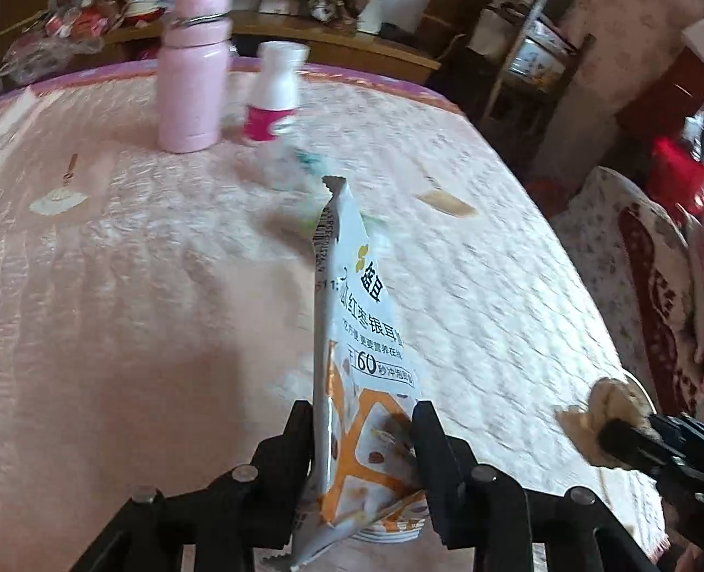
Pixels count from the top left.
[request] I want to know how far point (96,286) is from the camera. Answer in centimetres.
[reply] Approximately 18.1 centimetres
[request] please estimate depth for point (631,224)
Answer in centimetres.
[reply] Approximately 64.1 centimetres
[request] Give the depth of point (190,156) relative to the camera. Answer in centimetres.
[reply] Approximately 28.5 centimetres
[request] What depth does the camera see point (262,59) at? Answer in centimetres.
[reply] Approximately 25.2 centimetres
